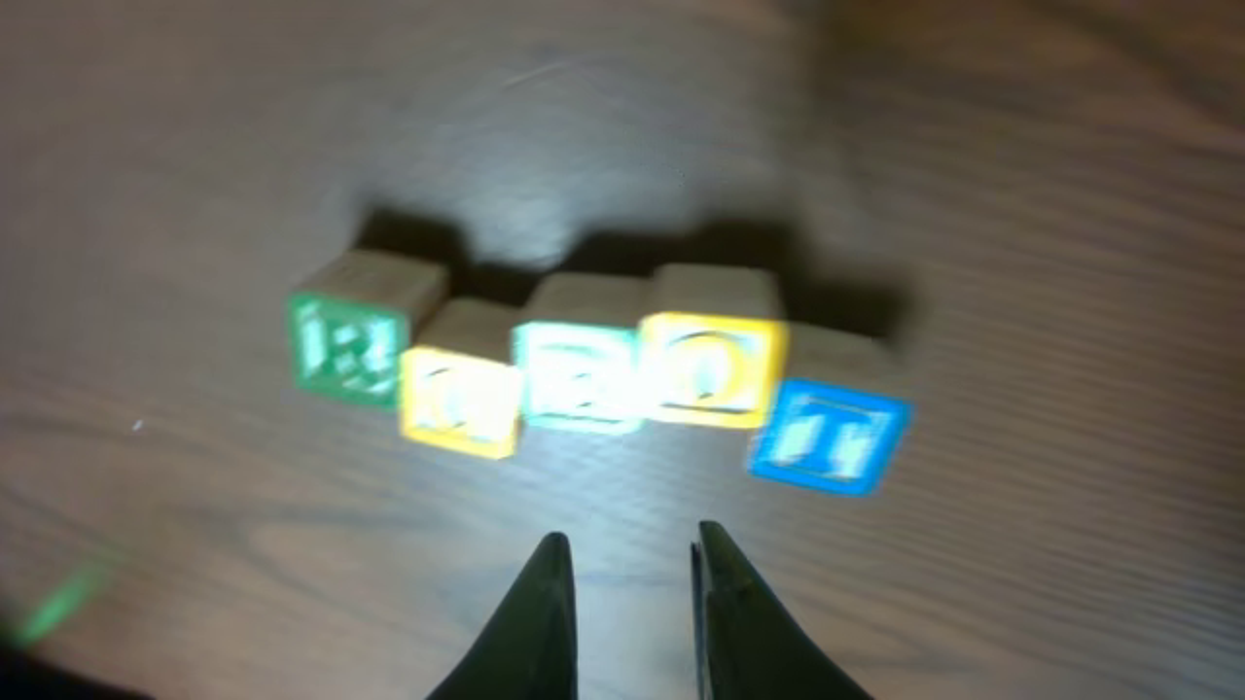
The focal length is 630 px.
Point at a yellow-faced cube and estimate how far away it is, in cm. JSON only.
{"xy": [460, 376], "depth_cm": 15.9}
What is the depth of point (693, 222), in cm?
16.2
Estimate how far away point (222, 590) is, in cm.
27.2
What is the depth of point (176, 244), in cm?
18.8
